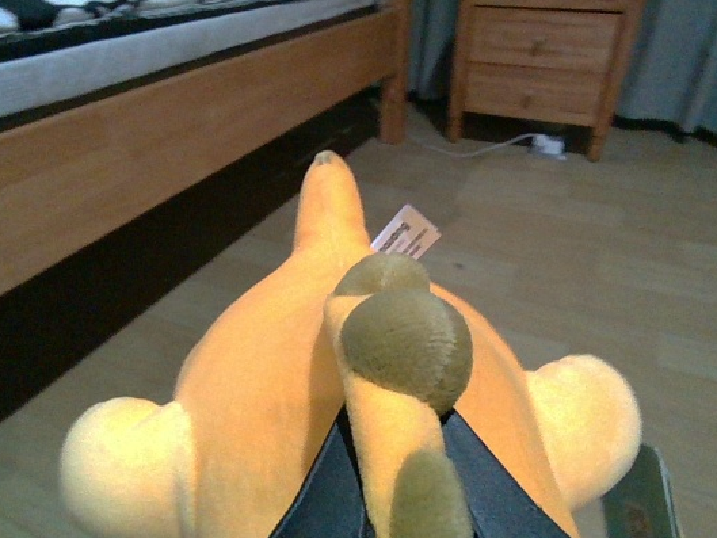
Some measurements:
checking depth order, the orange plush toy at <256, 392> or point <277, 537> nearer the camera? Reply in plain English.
Going with point <277, 537>.
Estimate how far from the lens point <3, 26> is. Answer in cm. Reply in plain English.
Around 57.1 cm.
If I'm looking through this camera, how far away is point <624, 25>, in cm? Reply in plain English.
Somewhere near 151.8 cm.
